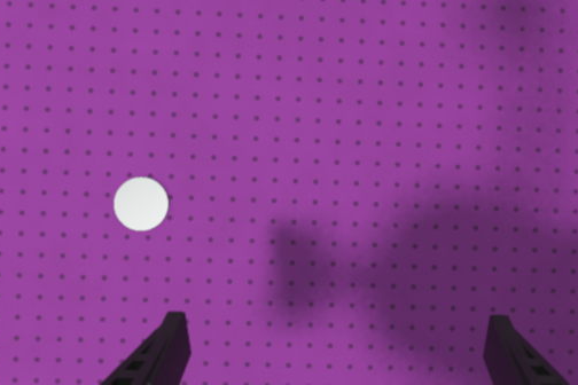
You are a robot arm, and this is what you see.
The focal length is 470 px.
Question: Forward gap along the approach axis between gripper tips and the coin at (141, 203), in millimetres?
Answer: 84 millimetres.

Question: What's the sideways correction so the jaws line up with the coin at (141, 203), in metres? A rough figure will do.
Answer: Left by 0.09 metres.

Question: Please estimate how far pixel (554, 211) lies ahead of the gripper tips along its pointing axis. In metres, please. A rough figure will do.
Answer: 0.09 metres.

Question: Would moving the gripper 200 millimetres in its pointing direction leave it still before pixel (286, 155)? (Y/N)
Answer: N.

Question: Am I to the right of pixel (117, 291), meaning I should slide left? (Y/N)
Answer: Y.

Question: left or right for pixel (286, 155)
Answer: Left.

